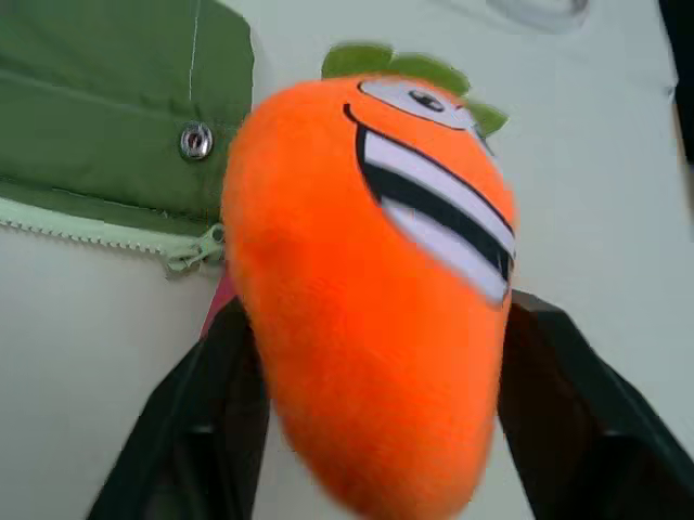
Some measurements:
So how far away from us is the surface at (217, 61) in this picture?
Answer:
18.1 centimetres
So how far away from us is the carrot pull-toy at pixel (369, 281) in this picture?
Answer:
6.1 centimetres
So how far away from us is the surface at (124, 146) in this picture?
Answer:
15.7 centimetres
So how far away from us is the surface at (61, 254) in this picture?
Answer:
14.4 centimetres
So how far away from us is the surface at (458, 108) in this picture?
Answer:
9.7 centimetres
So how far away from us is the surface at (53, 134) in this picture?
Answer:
15.1 centimetres
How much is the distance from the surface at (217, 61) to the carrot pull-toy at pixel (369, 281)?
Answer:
15.9 centimetres
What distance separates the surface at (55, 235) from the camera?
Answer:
14.6 centimetres
